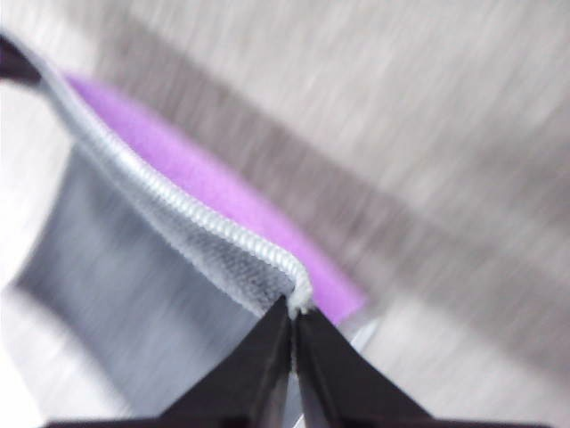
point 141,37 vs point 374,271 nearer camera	point 374,271
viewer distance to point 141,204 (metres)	0.20
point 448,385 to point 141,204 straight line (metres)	0.16
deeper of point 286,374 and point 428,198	point 428,198
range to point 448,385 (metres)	0.14
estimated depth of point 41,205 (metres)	0.30
